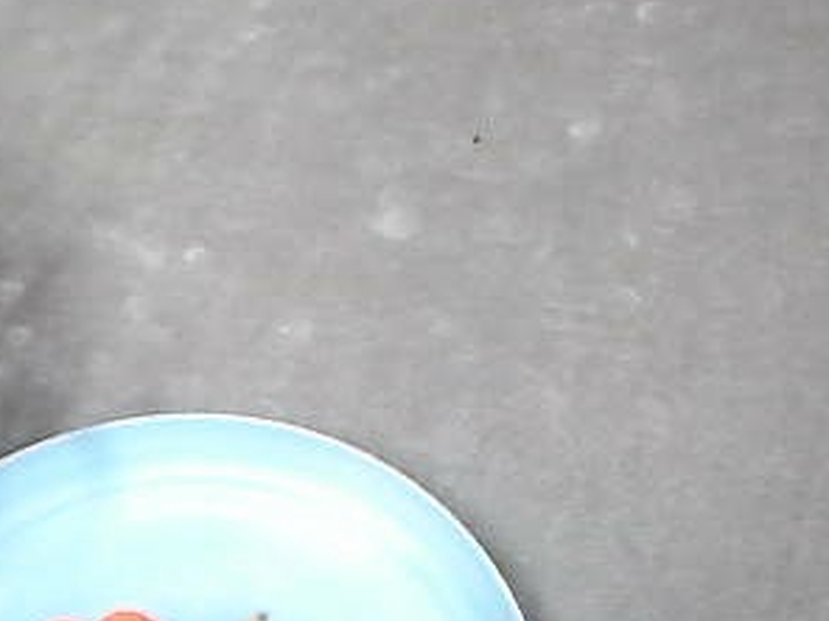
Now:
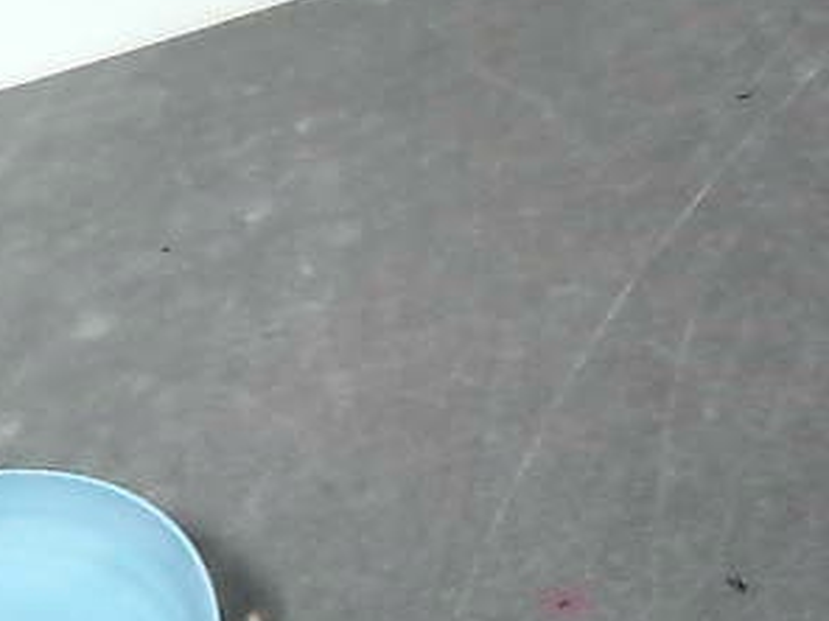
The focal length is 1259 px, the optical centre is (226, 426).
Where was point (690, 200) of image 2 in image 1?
out of view
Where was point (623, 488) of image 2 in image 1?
out of view
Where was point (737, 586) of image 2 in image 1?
out of view
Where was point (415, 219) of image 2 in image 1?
[757, 217]
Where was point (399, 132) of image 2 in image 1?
[752, 74]
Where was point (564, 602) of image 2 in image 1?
out of view
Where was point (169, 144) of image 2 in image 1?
out of view
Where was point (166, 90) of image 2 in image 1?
out of view
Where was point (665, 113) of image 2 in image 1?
out of view
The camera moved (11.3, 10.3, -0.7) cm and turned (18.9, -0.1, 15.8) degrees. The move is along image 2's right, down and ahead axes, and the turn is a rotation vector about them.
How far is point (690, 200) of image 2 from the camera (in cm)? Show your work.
Same point in image 1: out of view, so can't triangulate
Depth ≈ 41.5 cm
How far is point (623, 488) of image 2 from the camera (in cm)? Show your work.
Same point in image 1: out of view, so can't triangulate
Depth ≈ 31.5 cm
